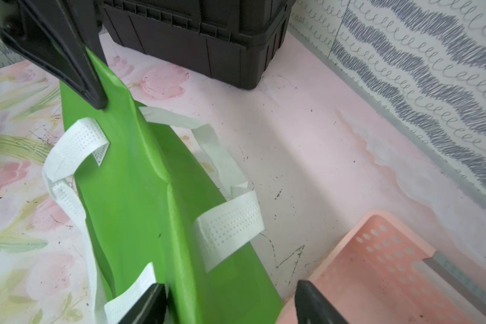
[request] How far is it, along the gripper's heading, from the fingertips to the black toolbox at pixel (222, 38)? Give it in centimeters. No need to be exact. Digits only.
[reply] 33
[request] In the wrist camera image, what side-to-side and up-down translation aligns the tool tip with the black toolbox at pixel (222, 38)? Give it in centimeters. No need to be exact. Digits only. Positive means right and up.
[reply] [-1, 13]
